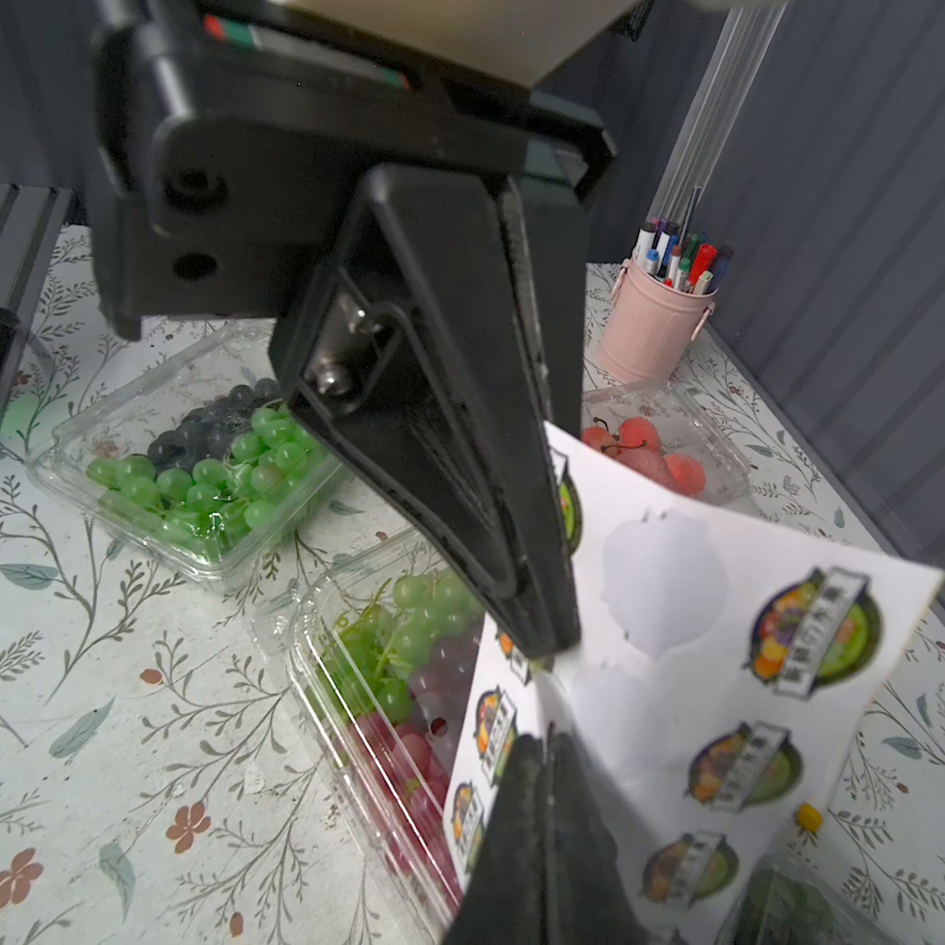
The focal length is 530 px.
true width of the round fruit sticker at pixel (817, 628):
20 millimeters
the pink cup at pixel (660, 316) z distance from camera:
531 millimeters
